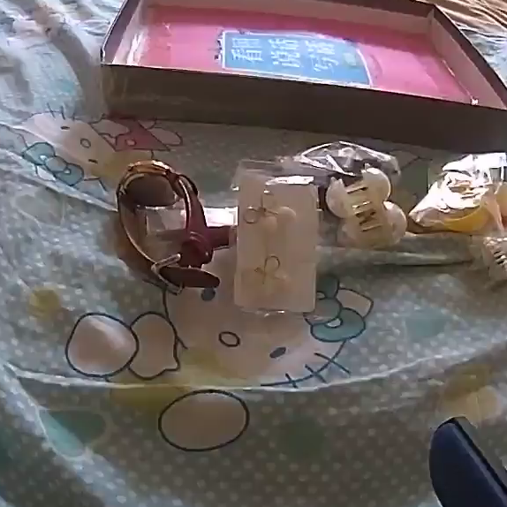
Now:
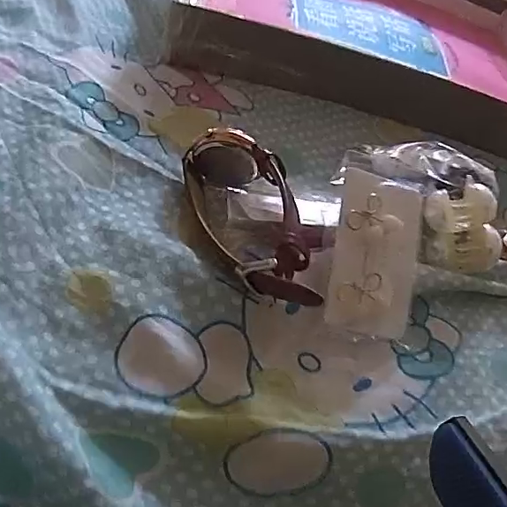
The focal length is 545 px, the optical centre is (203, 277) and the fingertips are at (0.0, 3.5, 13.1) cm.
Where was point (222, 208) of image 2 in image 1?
[144, 224]
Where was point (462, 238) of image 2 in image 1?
[366, 218]
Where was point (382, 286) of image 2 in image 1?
[281, 266]
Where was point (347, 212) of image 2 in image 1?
[244, 210]
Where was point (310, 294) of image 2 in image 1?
[211, 278]
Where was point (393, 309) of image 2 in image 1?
[297, 285]
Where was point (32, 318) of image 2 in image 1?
[1, 328]
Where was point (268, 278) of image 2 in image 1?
[175, 270]
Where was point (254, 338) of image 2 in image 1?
[178, 323]
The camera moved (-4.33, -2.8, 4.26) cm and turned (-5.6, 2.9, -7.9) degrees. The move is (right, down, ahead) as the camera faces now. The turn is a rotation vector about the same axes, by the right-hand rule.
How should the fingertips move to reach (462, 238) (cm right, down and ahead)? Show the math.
In image 1: (366, 218)
Lens distortion: too large to triangulate
Depth by eye ≈ 22.7 cm
Right of the camera ≈ 11.7 cm
Down from the camera ≈ -1.8 cm
From the fingertips = (right, down, depth) - fingertips = (11.7, -1.8, 22.7) - (0.0, 3.5, 13.1) = (11.7, -5.3, 9.6) cm
Between the fingers? no
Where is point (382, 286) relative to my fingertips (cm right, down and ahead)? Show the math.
In image 1: (281, 266)
Lens distortion: small
With the camera's turn undone = (281, 266) rotated by (5.6, -2.9, 7.9) degrees = (258, 222)
Parallax in x = 258 - 382 = -124 px
Pixels from centre = 258 - 203 = 55 px
Depth = (focal length * move right - pixels from centre * move ahead) / parallax = (545 * (-4.33) - 55 * 4.26) / (-124) = (-2359.85 - 234.3) / (-124) = -2594.15 / (-124) = 20.9 cm
Right of the camera ≈ 7.1 cm
Down from the camera ≈ 0.4 cm
From the fingertips = (right, down, depth) - fingertips = (7.1, 0.4, 20.9) - (0.0, 3.5, 13.1) = (7.1, -3.1, 7.8) cm
Between the fingers? no
